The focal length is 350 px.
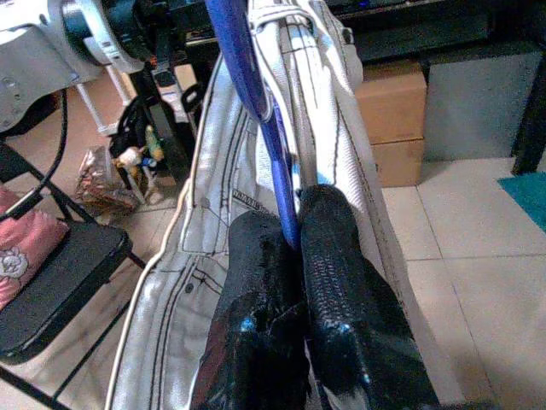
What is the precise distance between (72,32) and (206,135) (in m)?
0.184

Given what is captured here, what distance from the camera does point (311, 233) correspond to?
75mm

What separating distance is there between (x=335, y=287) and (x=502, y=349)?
1.067 metres

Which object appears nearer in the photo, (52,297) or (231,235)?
(231,235)

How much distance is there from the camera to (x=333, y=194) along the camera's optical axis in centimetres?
9.3

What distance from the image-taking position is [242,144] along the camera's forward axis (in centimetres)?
14.2

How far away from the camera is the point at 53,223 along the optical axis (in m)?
0.984

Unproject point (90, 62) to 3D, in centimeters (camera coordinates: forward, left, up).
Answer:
(27.0, 14.8, 11.2)

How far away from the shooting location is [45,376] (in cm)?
102.3

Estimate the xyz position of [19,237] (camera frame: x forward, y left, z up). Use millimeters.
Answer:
(925, 701, -95)

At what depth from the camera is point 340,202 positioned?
91 millimetres

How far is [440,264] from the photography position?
41.80 inches

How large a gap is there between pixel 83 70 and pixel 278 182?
26.1cm

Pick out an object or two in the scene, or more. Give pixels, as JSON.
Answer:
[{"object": "blue hanger", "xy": [255, 95]}]

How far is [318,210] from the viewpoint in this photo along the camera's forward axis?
0.276 feet

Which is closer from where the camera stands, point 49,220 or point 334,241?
point 334,241

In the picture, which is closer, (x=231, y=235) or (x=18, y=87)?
(x=231, y=235)

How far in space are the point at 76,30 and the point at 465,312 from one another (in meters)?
1.068
